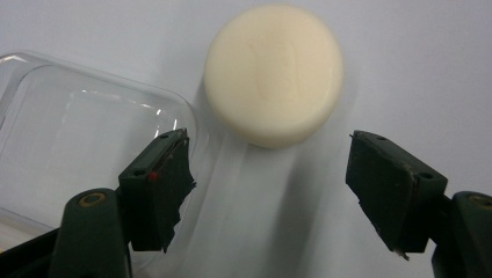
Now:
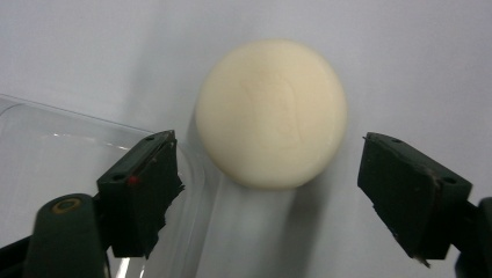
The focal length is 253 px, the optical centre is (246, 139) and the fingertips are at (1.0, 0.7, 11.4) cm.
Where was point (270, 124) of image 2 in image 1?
[272, 78]
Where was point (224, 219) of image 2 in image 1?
[225, 178]
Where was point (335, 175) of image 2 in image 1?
[333, 138]
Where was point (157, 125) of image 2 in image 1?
[171, 82]
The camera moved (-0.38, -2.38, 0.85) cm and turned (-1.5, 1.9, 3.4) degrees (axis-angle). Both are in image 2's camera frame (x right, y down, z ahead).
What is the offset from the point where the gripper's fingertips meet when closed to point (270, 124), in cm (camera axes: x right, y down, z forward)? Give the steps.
In image 1: (272, 78)
Lens distortion: small
Corrected for the turn = (272, 78) rotated by (1.5, -1.9, -3.4) degrees = (260, 70)
Shift in y = 70 - 124 = -54 px
Pixels from centre = 70 - 139 = -69 px
Depth = (focal length * move down - pixels from centre * move ahead) / shift = (253 * (-2.38) - (-69) * 0.85) / (-54) = (-602.14 - (-58.65)) / (-54) = -543.49 / (-54) = 10.1 cm
Right of the camera = (x - centre x) * depth / focal length = (270 - 246) * 10.1 / 253 = 1.0 cm
Down from the camera = (y - centre y) * depth / focal length = (124 - 139) * 10.1 / 253 = -0.6 cm
From the fingertips = (right, down, depth) - fingertips = (1.0, -0.6, 10.1) - (1.0, 0.7, 11.4) = (0.0, -1.3, -1.3) cm
Between the fingers? maybe
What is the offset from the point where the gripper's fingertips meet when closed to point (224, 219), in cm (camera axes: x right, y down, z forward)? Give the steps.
In image 1: (225, 178)
Lens distortion: small
Corrected for the turn = (225, 178) rotated by (1.5, -1.9, -3.4) degrees = (219, 173)
Shift in y = 173 - 219 = -46 px
Pixels from centre = 173 - 139 = 34 px
Depth = (focal length * move down - pixels from centre * move ahead) / shift = (253 * (-2.38) - 34 * 0.85) / (-46) = (-602.14 - 28.9) / (-46) = -631.04 / (-46) = 13.7 cm
Right of the camera = (x - centre x) * depth / focal length = (224 - 246) * 13.7 / 253 = -1.2 cm
Down from the camera = (y - centre y) * depth / focal length = (219 - 139) * 13.7 / 253 = 4.3 cm
From the fingertips = (right, down, depth) - fingertips = (-1.2, 4.3, 13.7) - (1.0, 0.7, 11.4) = (-2.2, 3.6, 2.3) cm
Between the fingers? no
